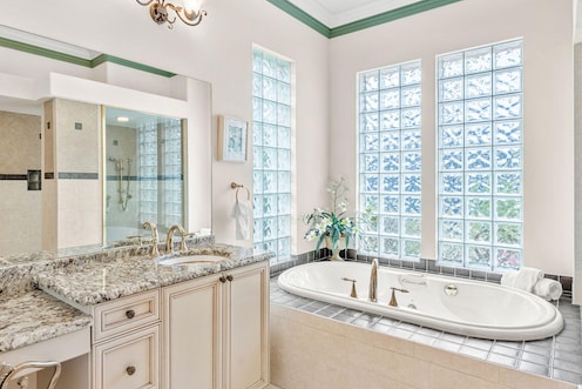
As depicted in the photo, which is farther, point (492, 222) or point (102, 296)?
point (492, 222)

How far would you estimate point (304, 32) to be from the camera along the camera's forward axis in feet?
10.8

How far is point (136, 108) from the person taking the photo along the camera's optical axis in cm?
202

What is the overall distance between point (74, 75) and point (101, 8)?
41 centimetres

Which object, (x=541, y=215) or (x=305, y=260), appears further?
(x=305, y=260)

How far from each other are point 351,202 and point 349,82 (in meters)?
1.13

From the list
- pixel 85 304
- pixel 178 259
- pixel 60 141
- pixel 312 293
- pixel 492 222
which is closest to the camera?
pixel 85 304

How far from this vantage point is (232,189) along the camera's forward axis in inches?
104

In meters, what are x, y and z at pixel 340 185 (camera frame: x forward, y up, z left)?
(3.58, 0.09, -0.47)

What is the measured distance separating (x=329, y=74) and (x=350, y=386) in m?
2.72

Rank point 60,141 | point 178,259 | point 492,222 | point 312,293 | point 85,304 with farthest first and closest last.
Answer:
point 492,222 > point 312,293 > point 178,259 > point 60,141 > point 85,304

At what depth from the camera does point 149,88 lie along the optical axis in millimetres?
2103

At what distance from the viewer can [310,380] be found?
7.21ft

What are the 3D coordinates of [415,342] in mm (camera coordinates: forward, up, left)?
(1874, -726, -608)

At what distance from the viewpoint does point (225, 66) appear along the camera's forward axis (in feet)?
8.43

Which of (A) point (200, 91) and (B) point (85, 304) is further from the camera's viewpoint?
(A) point (200, 91)

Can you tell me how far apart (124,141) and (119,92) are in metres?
0.27

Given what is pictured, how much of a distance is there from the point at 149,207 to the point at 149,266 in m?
0.49

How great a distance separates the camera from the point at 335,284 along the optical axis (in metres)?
3.16

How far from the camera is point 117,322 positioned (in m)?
1.35

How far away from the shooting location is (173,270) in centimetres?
167

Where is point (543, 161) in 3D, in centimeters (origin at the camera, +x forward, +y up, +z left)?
(269, 23, -174)

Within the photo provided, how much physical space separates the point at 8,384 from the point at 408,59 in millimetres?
3284
